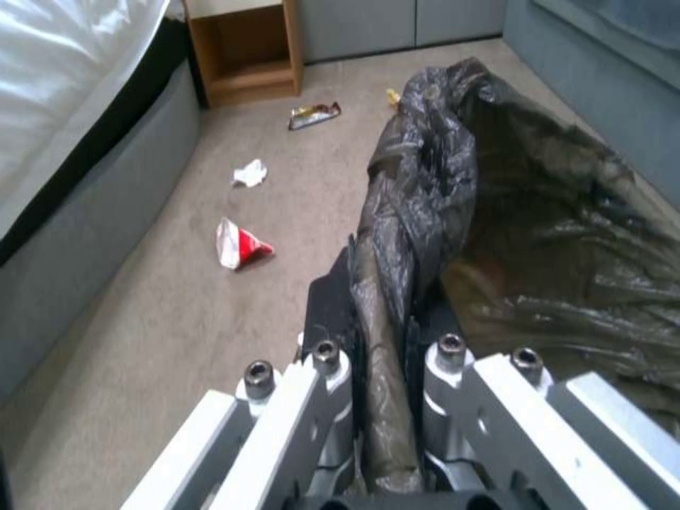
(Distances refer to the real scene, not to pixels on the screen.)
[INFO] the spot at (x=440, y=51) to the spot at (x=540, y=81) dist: 49.1 centimetres
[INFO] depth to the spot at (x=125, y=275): 82.8 centimetres
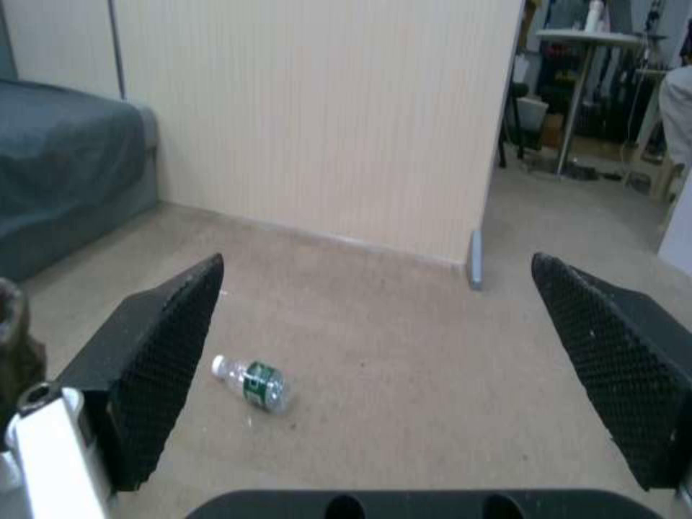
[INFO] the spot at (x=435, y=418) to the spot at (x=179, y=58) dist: 123.8 centimetres
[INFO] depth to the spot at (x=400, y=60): 111.9 centimetres
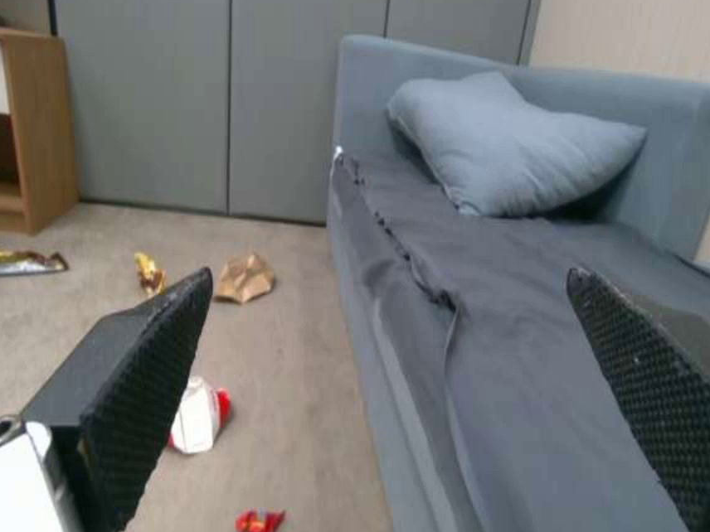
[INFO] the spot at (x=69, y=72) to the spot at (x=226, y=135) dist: 54.4 centimetres
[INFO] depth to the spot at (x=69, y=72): 141.7 centimetres
